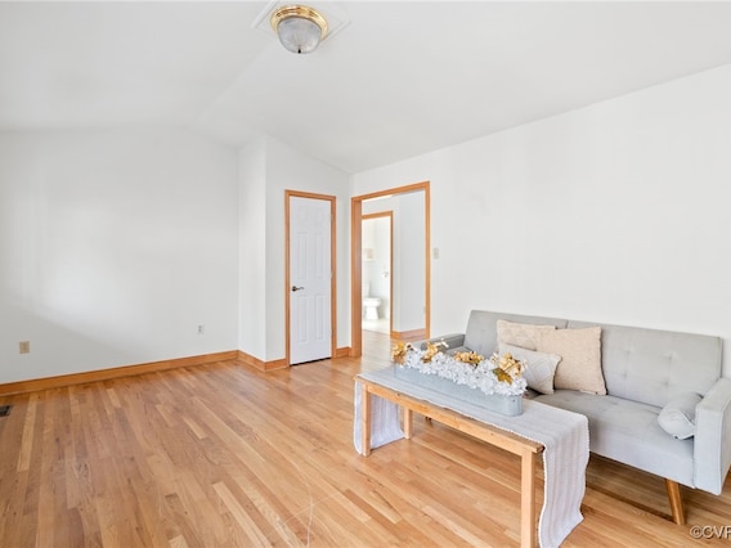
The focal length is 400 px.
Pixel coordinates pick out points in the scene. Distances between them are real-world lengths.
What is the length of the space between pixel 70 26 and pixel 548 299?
11.3ft

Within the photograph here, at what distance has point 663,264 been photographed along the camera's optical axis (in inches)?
99.0

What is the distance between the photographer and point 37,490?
206 centimetres

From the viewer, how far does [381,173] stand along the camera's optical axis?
4.57 metres

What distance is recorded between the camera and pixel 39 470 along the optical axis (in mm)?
2264

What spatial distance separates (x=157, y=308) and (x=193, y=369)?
0.77m

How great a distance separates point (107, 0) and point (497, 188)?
2863 mm

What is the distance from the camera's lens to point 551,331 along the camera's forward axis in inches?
108

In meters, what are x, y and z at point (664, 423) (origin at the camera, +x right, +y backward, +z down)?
(1.38, -1.87, 0.69)

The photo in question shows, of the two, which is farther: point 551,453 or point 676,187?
point 676,187

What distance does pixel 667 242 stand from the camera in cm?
250

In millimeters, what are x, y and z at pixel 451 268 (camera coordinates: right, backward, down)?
(803, -3785, -54)

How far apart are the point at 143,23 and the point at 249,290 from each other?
2.91 metres

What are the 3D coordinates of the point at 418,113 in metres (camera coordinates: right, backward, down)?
(0.44, -3.29, -1.31)

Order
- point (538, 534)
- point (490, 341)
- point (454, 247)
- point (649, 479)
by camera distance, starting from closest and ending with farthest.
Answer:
point (538, 534)
point (649, 479)
point (490, 341)
point (454, 247)

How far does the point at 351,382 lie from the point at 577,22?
3254mm

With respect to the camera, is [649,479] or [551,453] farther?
[649,479]

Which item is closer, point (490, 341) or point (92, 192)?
point (490, 341)

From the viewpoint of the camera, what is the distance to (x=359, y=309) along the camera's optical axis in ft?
16.6

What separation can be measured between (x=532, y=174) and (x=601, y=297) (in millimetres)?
1071

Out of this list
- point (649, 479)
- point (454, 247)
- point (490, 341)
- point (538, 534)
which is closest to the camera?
point (538, 534)

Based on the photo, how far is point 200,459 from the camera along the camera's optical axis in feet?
7.85

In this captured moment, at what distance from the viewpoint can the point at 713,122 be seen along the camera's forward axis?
2.31 metres
